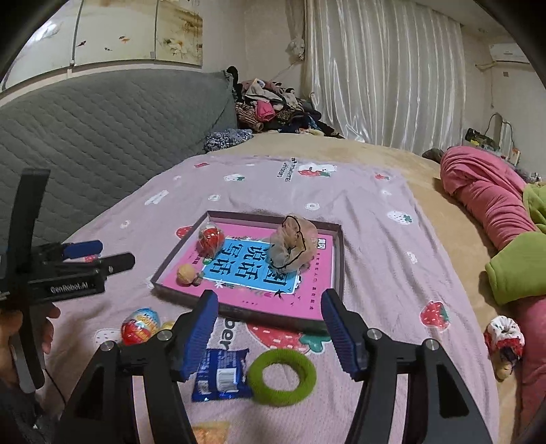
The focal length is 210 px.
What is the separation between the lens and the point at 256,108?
1.539 metres

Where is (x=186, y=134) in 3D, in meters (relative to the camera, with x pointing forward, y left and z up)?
(1.012, 0.480, 0.589)

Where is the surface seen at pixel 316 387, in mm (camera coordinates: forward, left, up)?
(196, -53, -173)

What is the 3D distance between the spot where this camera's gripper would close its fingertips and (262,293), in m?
0.201

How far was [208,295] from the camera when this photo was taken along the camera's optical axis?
109 millimetres

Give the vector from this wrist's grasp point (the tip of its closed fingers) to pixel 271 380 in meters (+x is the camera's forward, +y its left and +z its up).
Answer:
(0.078, 0.001, -0.131)

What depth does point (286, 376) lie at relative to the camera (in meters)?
0.212

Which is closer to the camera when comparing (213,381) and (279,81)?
(213,381)

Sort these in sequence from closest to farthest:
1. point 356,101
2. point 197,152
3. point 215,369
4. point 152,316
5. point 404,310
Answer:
point 215,369, point 152,316, point 404,310, point 197,152, point 356,101

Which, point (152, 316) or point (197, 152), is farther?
point (197, 152)

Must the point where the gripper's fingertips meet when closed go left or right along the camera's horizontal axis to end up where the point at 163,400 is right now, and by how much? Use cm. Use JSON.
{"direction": "left", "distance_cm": 3.5}

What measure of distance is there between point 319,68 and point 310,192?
2.221 m

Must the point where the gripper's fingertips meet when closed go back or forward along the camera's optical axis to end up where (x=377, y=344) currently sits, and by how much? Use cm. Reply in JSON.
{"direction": "back", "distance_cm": 6.0}

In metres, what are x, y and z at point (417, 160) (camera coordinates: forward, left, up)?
(1.059, -0.959, 0.518)

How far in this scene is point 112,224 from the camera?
48.0cm

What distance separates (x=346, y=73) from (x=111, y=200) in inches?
97.83

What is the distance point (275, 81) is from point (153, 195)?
2327mm

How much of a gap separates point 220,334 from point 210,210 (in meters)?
0.295

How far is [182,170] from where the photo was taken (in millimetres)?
769

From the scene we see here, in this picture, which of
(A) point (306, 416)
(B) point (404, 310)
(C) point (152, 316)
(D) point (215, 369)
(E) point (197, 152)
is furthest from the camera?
(E) point (197, 152)

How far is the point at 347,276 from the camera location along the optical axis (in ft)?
1.117

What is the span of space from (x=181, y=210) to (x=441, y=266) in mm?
651

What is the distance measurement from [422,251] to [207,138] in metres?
1.285

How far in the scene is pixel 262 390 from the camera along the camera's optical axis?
177 millimetres

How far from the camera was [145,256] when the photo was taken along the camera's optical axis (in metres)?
0.391

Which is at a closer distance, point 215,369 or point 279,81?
point 215,369

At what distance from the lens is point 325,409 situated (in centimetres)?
17.0
